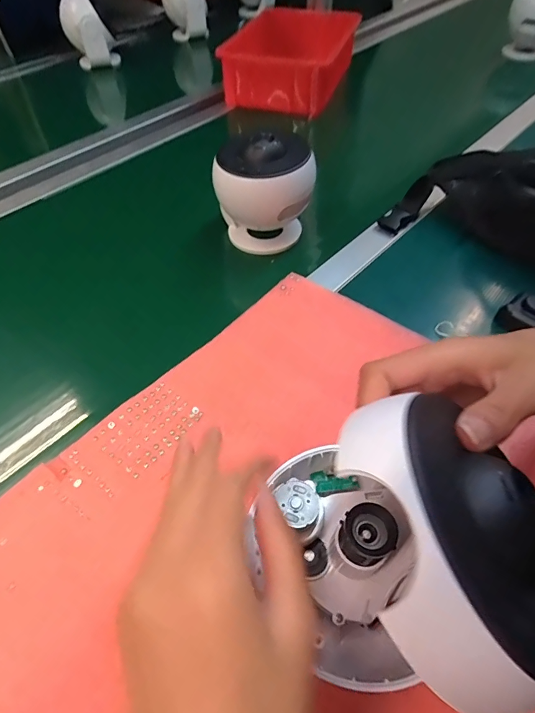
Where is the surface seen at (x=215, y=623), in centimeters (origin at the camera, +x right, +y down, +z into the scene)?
(-1.6, 8.3, 12.1)

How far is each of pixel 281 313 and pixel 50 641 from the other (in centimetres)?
32.3

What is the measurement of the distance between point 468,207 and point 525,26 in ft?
2.29

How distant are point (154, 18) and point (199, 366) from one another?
1.24 metres

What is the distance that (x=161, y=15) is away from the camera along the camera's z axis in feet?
3.73

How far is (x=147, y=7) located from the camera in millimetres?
1173

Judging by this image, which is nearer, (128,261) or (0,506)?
(0,506)

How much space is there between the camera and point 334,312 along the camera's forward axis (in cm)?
42.3

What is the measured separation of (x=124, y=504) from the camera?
0.30 m

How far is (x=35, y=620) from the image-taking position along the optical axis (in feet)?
0.83

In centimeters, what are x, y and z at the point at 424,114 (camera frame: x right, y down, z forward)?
(43.8, -67.6, 117.6)

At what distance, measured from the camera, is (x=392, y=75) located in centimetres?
116.4

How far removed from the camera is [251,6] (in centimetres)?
125.4

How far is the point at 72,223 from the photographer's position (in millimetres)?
641

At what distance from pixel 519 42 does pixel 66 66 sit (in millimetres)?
1069

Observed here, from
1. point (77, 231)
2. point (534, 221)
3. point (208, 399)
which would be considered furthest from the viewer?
point (77, 231)

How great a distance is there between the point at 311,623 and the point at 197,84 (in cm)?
134.2

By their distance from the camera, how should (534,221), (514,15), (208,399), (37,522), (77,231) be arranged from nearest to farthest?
(37,522)
(208,399)
(534,221)
(77,231)
(514,15)

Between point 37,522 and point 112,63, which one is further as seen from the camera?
point 112,63

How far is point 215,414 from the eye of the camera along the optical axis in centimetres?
35.0

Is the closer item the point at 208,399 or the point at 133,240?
the point at 208,399

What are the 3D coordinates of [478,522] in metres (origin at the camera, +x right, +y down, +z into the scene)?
(0.072, 0.057, 0.137)

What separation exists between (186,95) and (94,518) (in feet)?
4.17
